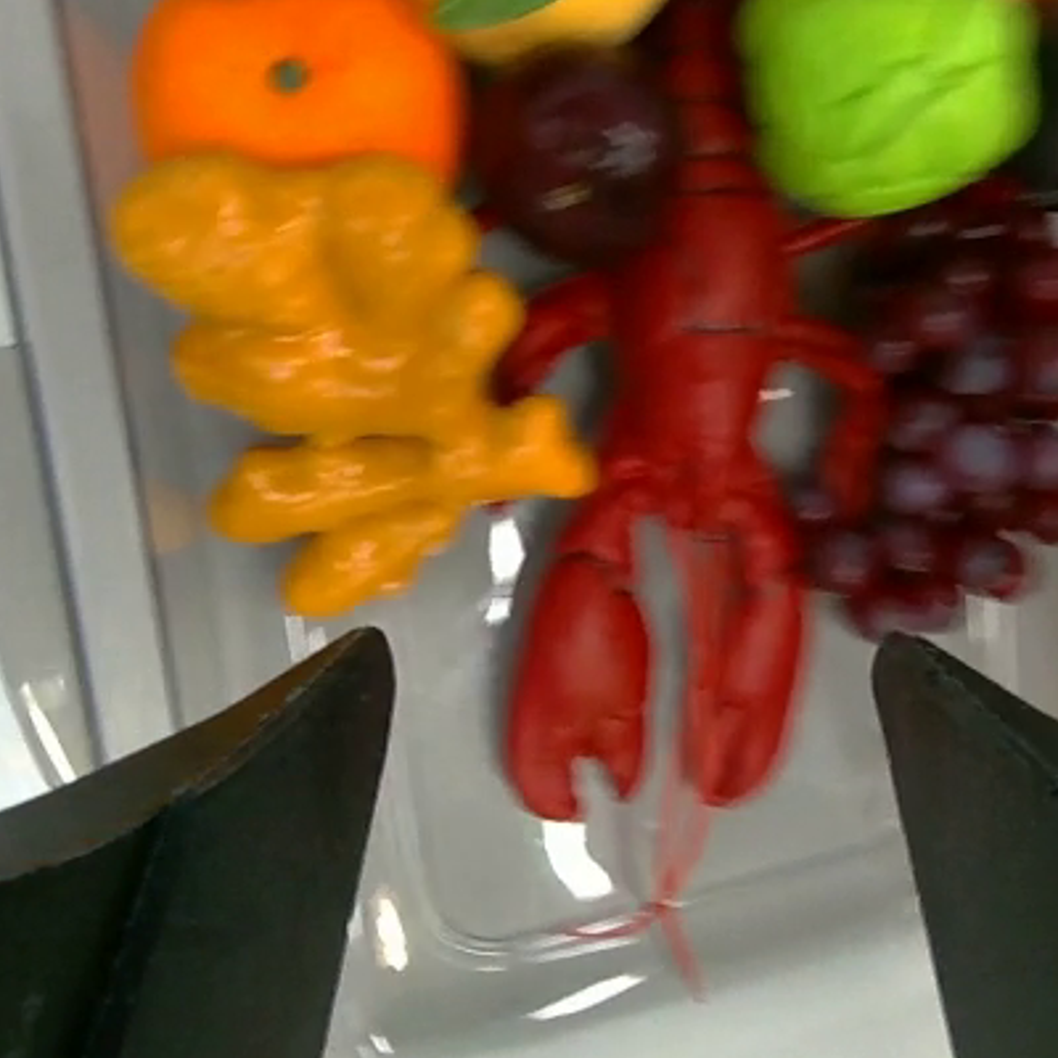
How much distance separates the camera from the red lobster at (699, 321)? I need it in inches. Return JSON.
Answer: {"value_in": 10.9}
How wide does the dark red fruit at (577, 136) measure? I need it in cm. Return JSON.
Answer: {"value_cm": 4.9}
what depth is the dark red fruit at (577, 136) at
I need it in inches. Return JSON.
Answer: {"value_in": 9.5}
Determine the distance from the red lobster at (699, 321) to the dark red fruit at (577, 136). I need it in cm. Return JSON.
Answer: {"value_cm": 6.0}
